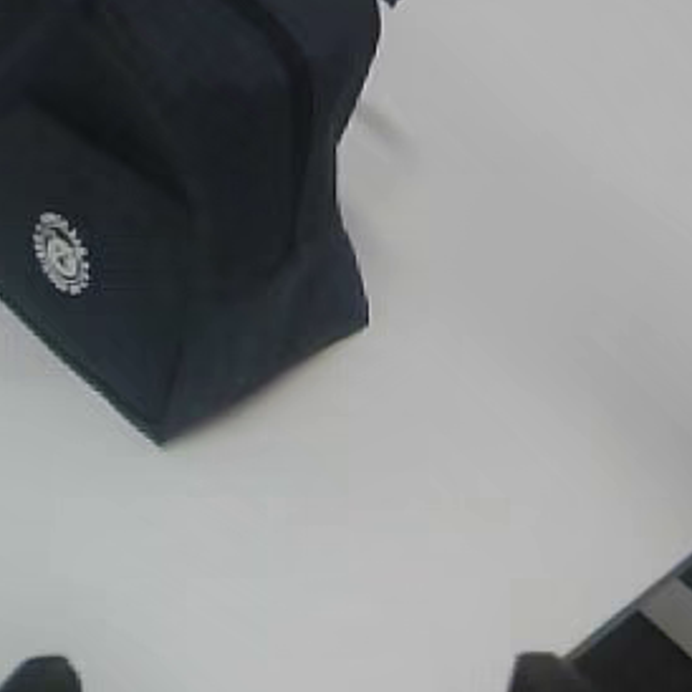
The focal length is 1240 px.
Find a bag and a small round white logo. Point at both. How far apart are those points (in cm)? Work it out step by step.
Bag: at (130, 34), depth ≈ 40.0 cm
Small round white logo: at (61, 256), depth ≈ 49.2 cm
Offset across the image ≈ 7.0 cm
Depth offset = 49.2 − 40.0 = 9.2 cm
Distance = √(offset across the image² + depth offset²) = √(7.0² + 9.2²) = 11.6 cm
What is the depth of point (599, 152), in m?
0.632
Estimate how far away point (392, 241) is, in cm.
59.0
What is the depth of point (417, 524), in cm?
49.5
